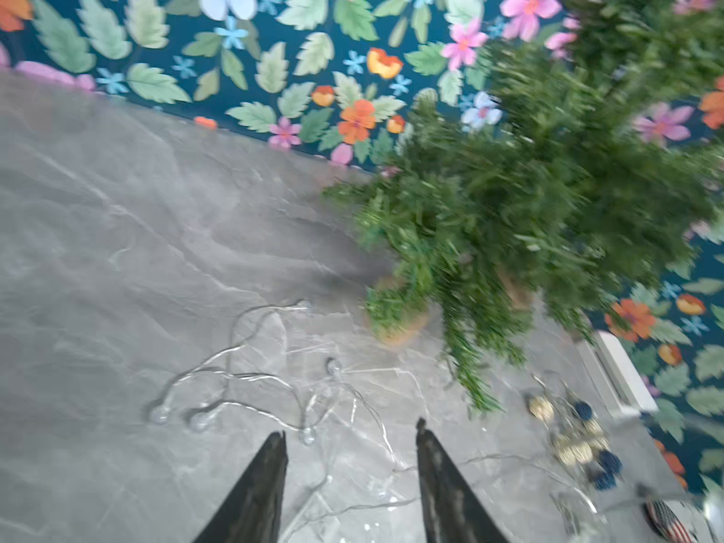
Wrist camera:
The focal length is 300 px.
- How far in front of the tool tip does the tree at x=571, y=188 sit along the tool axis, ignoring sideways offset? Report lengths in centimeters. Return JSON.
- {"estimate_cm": 16.1}
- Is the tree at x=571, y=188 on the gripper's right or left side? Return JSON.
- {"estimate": "right"}
